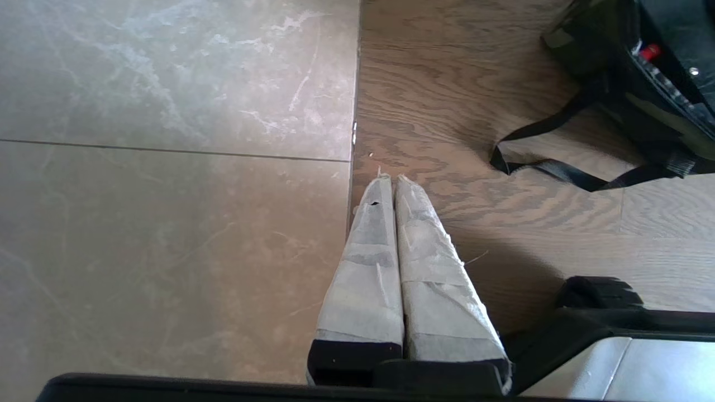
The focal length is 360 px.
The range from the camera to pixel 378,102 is 57.4 centimetres.
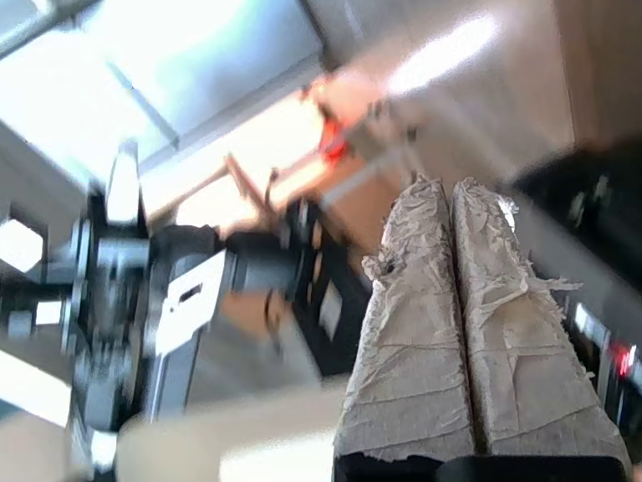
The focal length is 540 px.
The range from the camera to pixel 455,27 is 96.3 centimetres.
